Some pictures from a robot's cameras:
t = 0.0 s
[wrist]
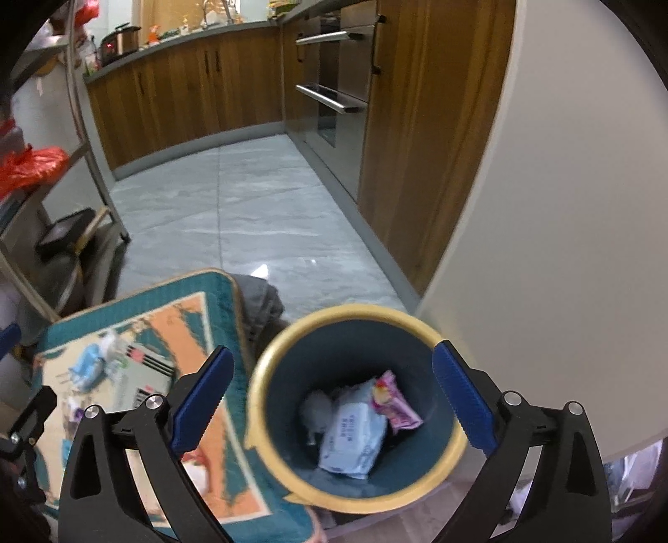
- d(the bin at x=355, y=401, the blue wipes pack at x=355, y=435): 7 cm.
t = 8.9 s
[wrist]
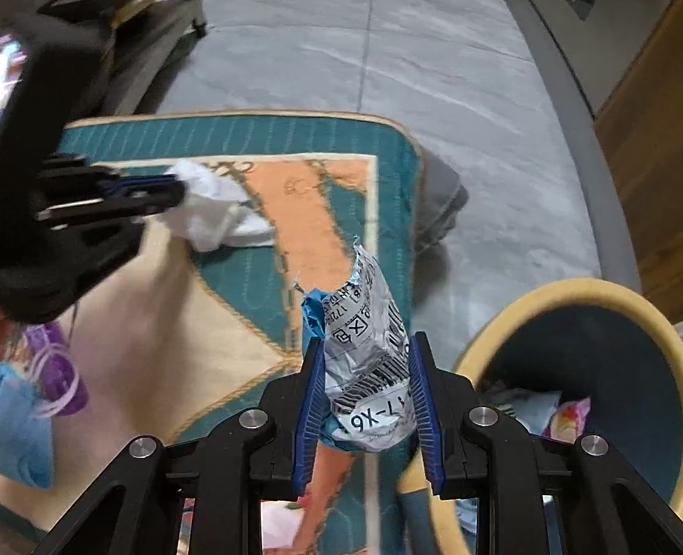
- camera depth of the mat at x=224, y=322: 25 cm.
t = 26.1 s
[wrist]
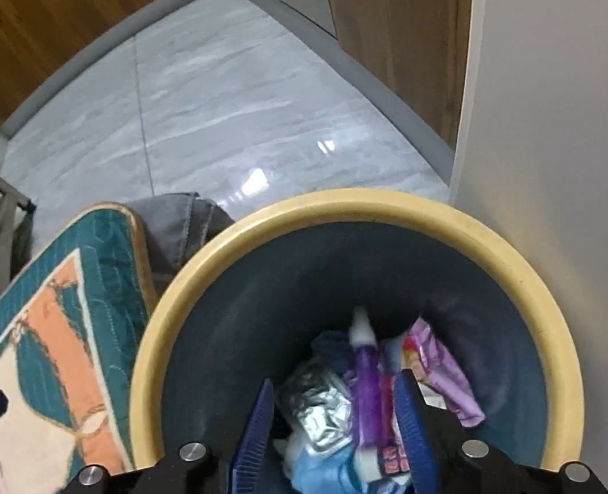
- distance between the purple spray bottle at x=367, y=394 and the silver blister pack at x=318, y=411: 5 cm.
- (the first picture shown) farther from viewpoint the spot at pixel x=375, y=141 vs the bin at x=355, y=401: The spot at pixel x=375, y=141.
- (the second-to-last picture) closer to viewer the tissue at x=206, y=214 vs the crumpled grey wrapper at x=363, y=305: The crumpled grey wrapper.
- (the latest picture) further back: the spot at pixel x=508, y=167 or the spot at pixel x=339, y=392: The spot at pixel x=339, y=392.
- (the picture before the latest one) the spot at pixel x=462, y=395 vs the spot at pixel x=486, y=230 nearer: The spot at pixel x=462, y=395.
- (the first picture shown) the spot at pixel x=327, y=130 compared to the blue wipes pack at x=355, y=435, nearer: The blue wipes pack at x=355, y=435.
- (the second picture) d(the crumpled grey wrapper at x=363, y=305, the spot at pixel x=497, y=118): 71 cm.
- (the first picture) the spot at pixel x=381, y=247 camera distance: 69 cm.
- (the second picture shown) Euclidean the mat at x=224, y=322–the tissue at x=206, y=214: 8 cm.
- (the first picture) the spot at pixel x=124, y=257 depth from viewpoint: 74 cm.
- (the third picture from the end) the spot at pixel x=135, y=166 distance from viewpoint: 119 cm.
